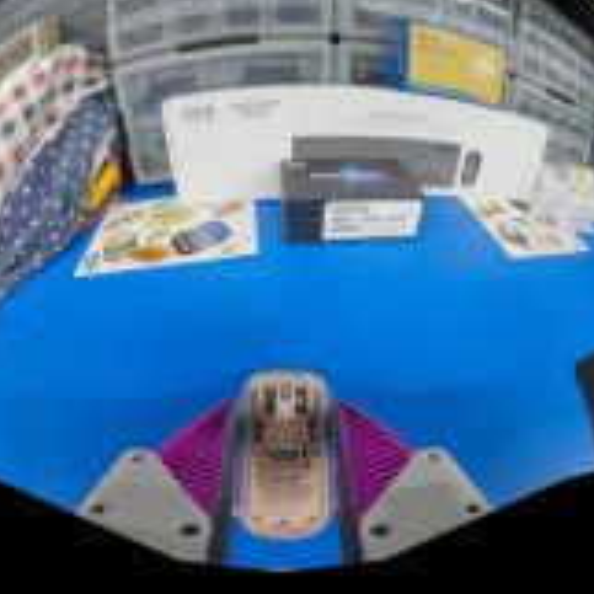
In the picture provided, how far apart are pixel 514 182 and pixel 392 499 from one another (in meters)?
0.496

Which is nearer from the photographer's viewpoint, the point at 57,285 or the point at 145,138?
the point at 57,285

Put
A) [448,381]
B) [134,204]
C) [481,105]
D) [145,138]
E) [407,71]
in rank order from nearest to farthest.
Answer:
1. [448,381]
2. [407,71]
3. [481,105]
4. [145,138]
5. [134,204]

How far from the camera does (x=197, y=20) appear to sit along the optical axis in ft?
0.867

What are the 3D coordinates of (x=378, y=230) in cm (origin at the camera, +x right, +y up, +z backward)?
(8.5, 6.8, -32.3)

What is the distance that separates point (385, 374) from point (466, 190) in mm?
323

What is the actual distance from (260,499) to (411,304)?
0.204m

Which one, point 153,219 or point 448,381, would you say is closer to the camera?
point 448,381

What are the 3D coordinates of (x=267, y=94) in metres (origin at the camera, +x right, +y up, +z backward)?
(-0.029, 0.216, -0.295)

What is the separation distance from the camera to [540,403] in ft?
0.628

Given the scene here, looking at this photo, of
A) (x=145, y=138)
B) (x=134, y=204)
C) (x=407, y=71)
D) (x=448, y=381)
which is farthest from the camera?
(x=134, y=204)

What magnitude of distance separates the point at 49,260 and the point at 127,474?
36.9 centimetres

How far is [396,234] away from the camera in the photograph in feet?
1.077

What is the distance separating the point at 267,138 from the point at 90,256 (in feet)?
0.817

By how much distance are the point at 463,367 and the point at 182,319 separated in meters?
0.232

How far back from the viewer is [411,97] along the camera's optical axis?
30.3 centimetres

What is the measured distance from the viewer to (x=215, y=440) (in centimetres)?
11.7

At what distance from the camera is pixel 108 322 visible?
0.843 ft

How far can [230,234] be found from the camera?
0.340m

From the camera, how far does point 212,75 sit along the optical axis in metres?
0.320

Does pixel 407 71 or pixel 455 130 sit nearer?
pixel 407 71

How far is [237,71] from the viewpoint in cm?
32.1

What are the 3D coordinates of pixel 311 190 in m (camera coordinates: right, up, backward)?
(0.015, 0.104, -0.303)
